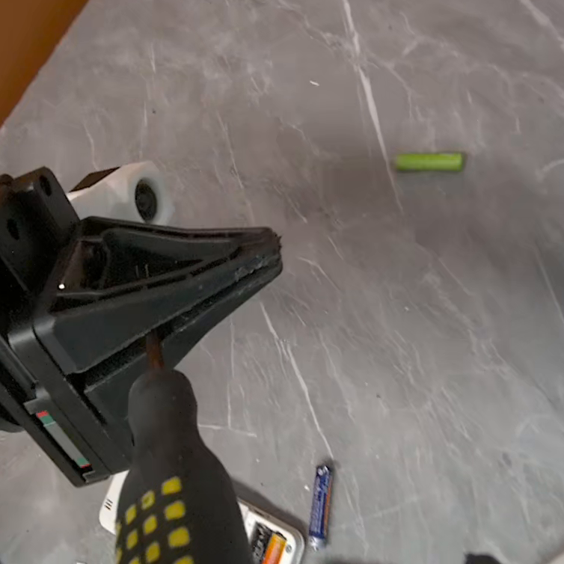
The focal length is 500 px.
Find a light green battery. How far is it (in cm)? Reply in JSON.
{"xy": [429, 161], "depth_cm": 34.3}
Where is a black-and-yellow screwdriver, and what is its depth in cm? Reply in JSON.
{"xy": [182, 559], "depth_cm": 8.8}
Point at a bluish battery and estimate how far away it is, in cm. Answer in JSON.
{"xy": [321, 505], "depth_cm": 29.6}
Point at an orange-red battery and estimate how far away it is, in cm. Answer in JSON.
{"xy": [272, 563], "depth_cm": 29.4}
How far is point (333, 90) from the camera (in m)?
0.41
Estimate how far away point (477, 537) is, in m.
0.26
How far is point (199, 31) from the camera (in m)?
0.52
